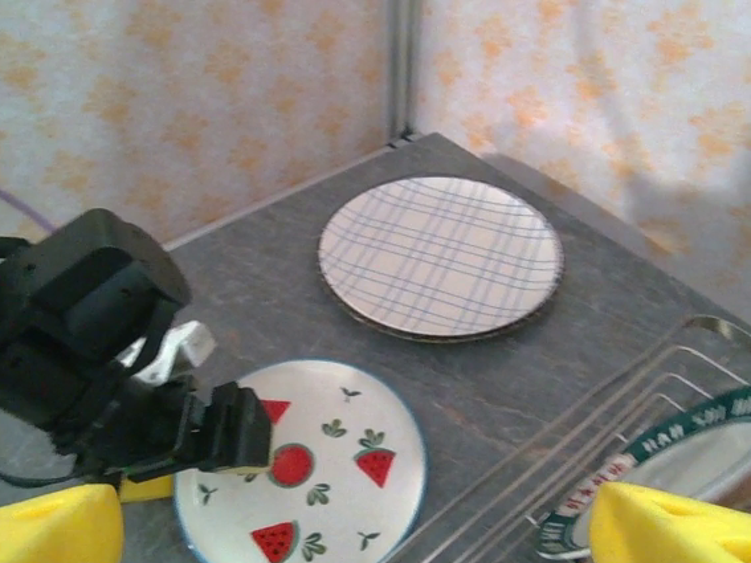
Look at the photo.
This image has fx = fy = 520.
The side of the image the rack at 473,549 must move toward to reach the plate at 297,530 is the left.
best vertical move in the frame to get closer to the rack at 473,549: down
